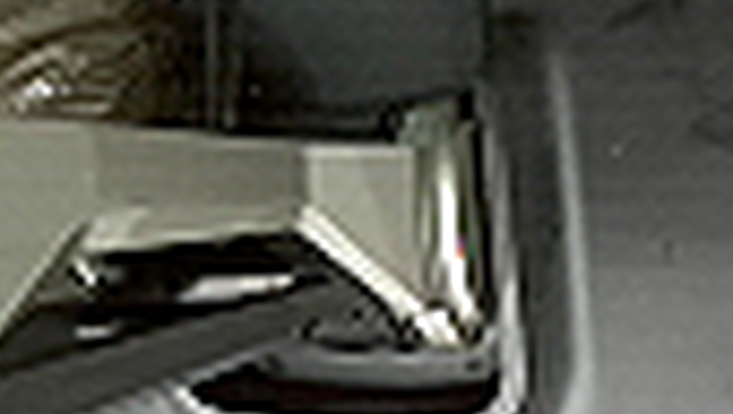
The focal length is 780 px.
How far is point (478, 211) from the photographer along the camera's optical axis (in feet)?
1.21

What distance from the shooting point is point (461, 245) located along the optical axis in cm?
35.7

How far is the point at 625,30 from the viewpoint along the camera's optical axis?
39.3 cm

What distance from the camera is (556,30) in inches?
15.89

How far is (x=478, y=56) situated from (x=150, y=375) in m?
0.27

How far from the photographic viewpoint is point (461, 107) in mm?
373

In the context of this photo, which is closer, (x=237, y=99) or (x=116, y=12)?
(x=116, y=12)

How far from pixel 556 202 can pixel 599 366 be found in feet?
0.26

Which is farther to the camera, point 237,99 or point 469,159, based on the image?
point 237,99

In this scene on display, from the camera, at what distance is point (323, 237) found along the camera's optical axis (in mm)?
297

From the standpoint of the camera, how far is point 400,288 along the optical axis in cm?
33.7

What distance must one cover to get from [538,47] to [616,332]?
5.80 inches

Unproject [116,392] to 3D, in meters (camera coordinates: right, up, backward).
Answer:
(-0.066, -0.049, -0.207)

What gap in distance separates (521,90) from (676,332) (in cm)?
13.8

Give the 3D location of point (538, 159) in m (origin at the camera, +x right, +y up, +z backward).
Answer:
(0.087, 0.025, -0.400)

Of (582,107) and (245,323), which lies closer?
(245,323)

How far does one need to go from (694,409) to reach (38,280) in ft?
1.01

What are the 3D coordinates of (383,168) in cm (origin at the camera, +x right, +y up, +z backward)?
(0.7, 1.7, -32.7)

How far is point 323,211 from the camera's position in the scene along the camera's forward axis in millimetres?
293

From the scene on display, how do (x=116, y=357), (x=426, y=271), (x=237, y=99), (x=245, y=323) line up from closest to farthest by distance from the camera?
(x=116, y=357) < (x=245, y=323) < (x=426, y=271) < (x=237, y=99)

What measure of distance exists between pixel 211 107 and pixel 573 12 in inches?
8.74

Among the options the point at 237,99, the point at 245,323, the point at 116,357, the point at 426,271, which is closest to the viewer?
the point at 116,357

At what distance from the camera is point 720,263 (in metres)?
0.37
